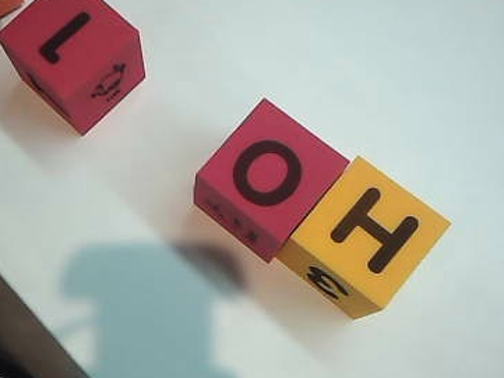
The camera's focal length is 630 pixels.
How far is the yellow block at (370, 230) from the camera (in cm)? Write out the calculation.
Physical size ≈ 6.2 cm
Edges: (321, 292), (403, 189)
Size in pixels = √((403 - 321)² + (292 - 189)²) = 132 px
Distance = focal length × physical size / size in pixels = 630 × 6.2 / 132 = 29.6 cm
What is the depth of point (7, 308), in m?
1.053
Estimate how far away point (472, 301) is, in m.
0.318
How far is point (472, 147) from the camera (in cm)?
34.0
